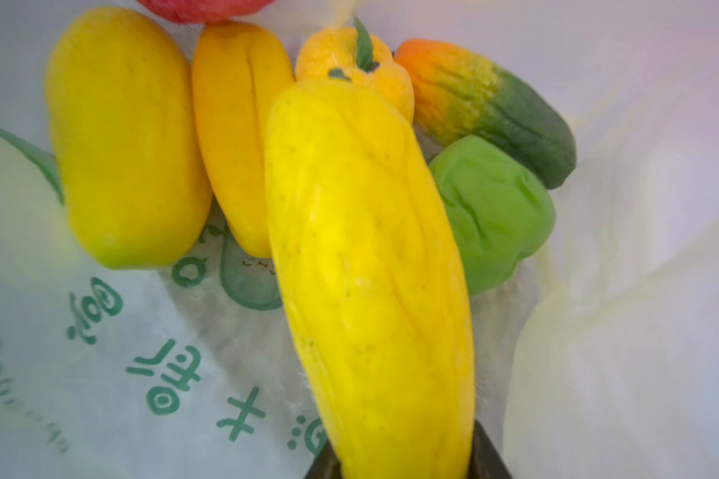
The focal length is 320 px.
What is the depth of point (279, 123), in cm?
6.9
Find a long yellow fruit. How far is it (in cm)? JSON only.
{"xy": [365, 250], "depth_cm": 6.2}
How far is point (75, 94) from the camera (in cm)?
12.4
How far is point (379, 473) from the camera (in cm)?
6.8
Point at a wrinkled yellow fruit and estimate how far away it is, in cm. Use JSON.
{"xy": [136, 187], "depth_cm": 12.4}
